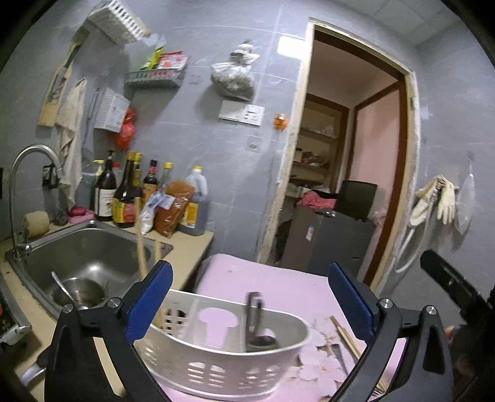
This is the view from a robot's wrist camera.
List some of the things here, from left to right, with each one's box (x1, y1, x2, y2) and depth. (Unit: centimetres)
- dark glass bottle: [94, 150, 117, 221]; 54.3 cm
- dark glass bottle: [113, 151, 136, 228]; 54.7 cm
- dark glass bottle: [142, 159, 158, 203]; 69.0 cm
- brown plastic bag: [153, 181, 195, 238]; 61.5 cm
- white plastic jug: [178, 166, 210, 236]; 67.0 cm
- gray refrigerator: [280, 206, 375, 276]; 116.4 cm
- wooden chopstick: [330, 316, 388, 393]; 28.2 cm

